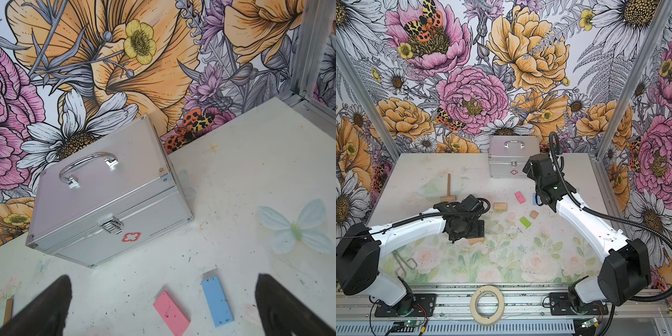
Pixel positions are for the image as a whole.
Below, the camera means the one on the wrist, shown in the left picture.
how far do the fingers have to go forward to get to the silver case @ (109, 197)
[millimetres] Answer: 179 millimetres
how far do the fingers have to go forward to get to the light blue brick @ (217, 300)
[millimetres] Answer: 119 millimetres
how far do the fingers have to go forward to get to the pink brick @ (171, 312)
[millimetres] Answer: 119 millimetres
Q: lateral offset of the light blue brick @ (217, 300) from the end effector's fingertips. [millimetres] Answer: right: 85 millimetres
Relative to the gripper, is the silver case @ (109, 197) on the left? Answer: yes
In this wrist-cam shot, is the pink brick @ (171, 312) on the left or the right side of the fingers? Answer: right
